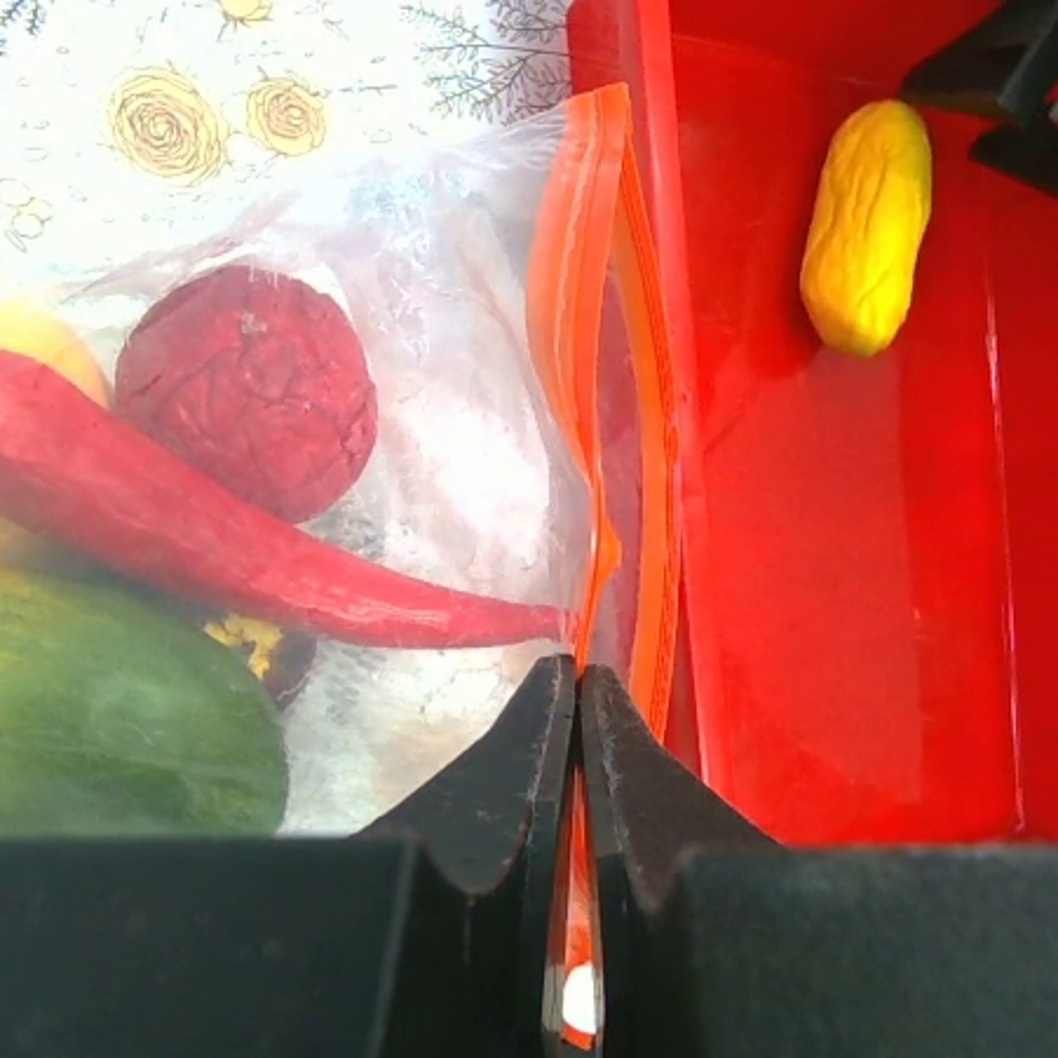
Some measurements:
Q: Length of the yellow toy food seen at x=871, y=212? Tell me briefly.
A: About 11.3 centimetres.
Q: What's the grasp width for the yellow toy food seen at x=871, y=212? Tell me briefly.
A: Maybe 4.7 centimetres.
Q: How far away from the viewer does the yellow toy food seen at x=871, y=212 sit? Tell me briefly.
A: Close to 39.5 centimetres.
